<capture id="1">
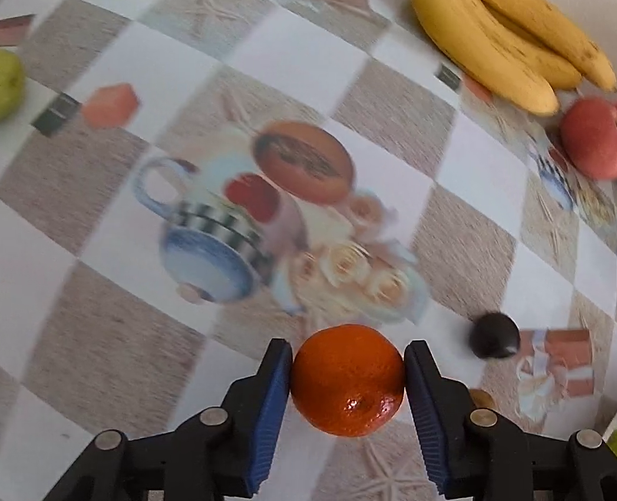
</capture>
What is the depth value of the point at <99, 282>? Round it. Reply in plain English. 13 cm, roughly.
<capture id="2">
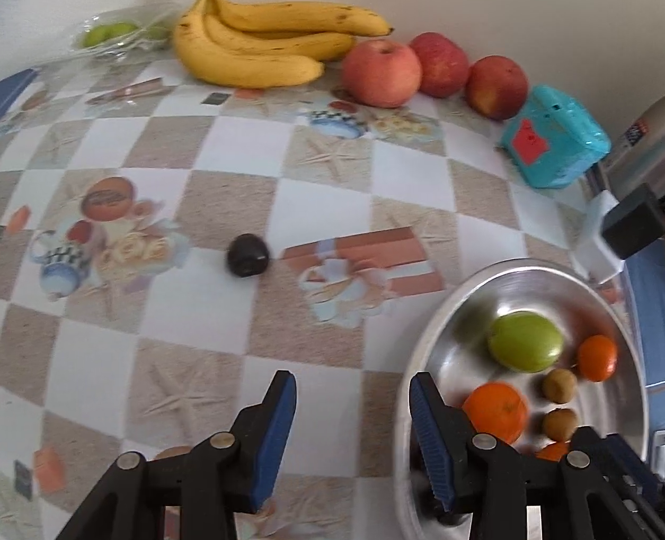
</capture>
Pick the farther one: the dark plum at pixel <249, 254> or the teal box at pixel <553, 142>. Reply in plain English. I'd go with the teal box.
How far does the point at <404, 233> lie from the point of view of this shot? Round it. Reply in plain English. Roughly 22 cm.
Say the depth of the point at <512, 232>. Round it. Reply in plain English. Estimated at 24 cm.
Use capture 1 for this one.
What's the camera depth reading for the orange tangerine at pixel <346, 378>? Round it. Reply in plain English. The orange tangerine at pixel <346, 378> sits about 10 cm away.
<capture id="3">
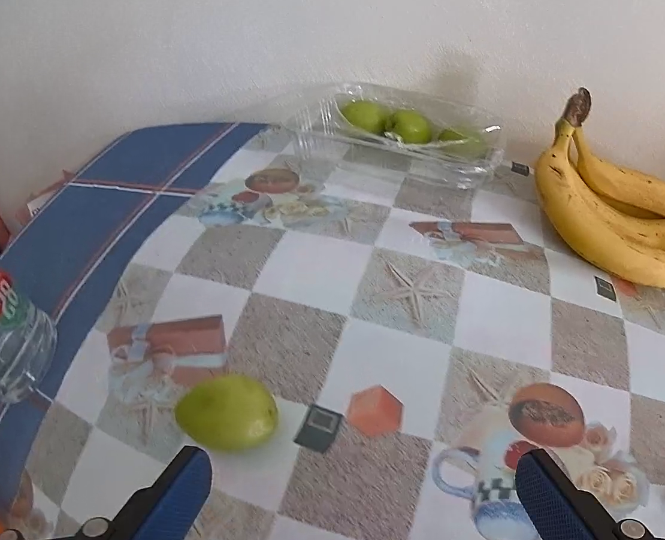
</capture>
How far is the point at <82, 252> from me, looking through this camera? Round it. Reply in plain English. Depth: 30 cm.
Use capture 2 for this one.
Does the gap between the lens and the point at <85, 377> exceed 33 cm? no
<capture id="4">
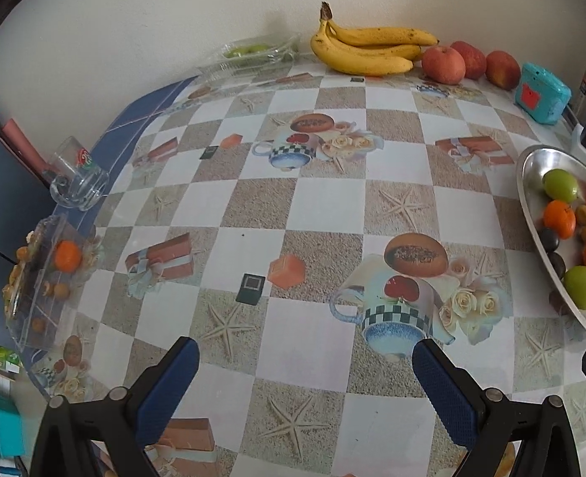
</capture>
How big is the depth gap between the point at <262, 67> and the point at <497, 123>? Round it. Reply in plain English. Looks like 20 cm.
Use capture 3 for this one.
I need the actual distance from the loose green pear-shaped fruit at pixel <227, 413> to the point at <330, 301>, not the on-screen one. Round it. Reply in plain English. My estimate is 10 cm.
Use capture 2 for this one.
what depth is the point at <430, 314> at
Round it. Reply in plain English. I'd say 20 cm.
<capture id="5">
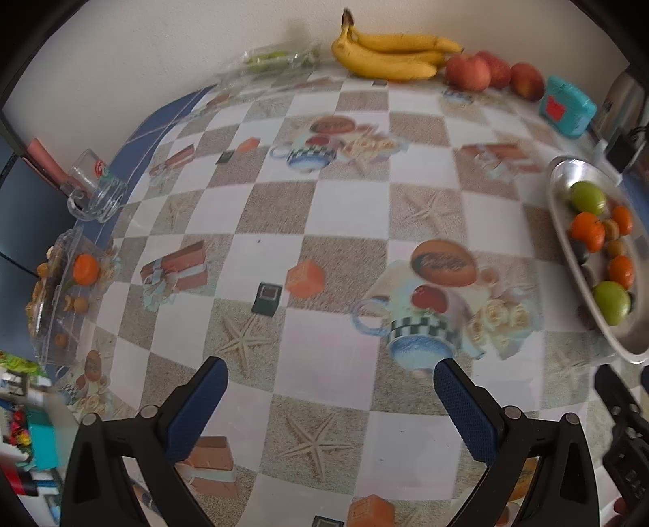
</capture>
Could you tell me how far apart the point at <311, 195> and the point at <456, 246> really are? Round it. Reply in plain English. 13 cm or so.
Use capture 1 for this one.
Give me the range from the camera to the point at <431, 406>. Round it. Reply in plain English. Approximately 8 cm.
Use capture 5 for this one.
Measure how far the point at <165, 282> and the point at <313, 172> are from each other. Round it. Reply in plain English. About 18 cm apart.
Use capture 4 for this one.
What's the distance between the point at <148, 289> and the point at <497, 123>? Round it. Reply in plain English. Estimated: 47 cm.
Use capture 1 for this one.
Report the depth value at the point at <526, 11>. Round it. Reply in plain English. Somewhere near 21 cm.
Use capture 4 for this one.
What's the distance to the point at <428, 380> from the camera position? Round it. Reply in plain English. It's roughly 8 cm from the lens.
